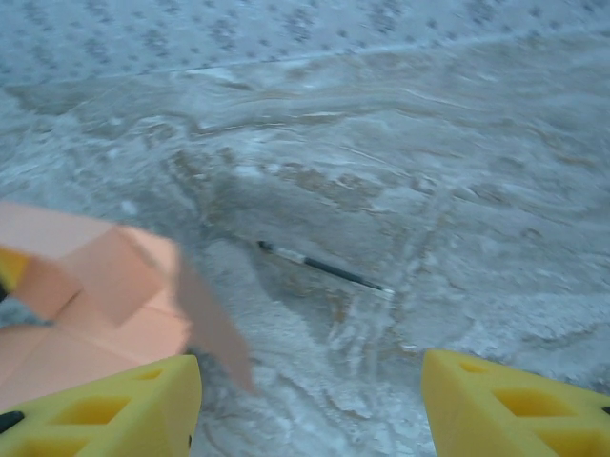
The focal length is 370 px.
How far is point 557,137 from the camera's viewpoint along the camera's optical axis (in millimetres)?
363

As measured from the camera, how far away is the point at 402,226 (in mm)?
355

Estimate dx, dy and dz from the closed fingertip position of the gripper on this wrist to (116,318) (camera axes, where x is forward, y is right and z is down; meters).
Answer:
(0.111, -0.106, 0.014)

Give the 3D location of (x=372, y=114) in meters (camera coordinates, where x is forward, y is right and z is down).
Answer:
(0.437, 0.077, -0.134)

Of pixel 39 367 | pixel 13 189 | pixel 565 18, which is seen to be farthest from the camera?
pixel 13 189

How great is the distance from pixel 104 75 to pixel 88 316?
1.667 ft

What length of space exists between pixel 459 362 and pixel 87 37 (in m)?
0.715

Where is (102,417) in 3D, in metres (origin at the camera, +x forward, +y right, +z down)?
(0.073, -0.041, 0.038)

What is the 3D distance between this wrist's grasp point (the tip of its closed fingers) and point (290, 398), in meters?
0.233

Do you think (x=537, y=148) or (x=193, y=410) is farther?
(x=537, y=148)

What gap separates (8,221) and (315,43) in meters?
0.437

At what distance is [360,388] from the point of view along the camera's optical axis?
293 mm

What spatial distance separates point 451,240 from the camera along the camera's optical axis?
33.6 cm

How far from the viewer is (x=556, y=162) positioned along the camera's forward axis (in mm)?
350

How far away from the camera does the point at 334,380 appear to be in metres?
0.301

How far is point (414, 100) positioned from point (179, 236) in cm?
31.1

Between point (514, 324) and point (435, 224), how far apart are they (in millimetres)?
107

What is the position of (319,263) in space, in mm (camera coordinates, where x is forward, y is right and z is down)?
(348, 13, 32)

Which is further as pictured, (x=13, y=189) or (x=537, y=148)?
(x=13, y=189)

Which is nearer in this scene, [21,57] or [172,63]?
[172,63]

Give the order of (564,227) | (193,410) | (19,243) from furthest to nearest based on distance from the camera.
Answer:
1. (564,227)
2. (19,243)
3. (193,410)

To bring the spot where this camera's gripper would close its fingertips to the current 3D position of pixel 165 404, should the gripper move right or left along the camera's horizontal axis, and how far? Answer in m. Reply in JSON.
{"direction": "left", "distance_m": 0.029}

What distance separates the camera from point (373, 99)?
449 millimetres

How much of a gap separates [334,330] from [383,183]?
0.160 meters

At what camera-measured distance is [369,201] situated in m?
0.378

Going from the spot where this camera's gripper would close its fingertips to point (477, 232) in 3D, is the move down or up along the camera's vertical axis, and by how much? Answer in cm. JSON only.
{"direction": "up", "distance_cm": 3.2}

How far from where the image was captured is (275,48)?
54.2cm
